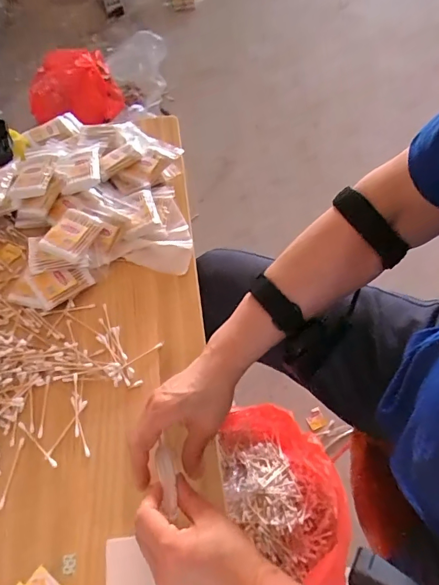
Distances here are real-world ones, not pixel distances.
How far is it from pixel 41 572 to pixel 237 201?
1145 millimetres

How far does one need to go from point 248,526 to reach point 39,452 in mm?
435

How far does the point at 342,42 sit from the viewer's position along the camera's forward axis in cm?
175.1

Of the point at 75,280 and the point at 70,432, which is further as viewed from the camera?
the point at 75,280

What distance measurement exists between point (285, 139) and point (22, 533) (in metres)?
1.43

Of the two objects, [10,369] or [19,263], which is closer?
[10,369]

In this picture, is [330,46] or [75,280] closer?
[75,280]

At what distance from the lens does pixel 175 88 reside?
1.65 metres

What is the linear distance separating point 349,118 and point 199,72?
0.63 meters

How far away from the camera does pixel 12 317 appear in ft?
1.86

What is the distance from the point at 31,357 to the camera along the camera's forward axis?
0.54 metres

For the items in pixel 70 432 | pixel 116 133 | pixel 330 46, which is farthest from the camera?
pixel 330 46

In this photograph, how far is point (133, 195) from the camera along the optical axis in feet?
2.13

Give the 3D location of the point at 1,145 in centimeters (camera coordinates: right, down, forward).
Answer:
(-37.3, -25.1, 71.6)

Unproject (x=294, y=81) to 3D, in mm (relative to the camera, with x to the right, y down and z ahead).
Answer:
(299, -843, 1673)

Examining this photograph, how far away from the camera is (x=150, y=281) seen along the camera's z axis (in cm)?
60.8

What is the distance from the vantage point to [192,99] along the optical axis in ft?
5.36

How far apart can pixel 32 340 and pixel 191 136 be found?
3.859 feet

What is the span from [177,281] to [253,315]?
21.3 centimetres

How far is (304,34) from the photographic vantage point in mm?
1779

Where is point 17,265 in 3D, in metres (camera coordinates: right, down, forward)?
(-0.303, -0.040, 0.627)

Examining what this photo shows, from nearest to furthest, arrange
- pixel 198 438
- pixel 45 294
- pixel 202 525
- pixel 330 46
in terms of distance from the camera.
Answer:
1. pixel 202 525
2. pixel 198 438
3. pixel 45 294
4. pixel 330 46

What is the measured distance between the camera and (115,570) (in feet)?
1.39
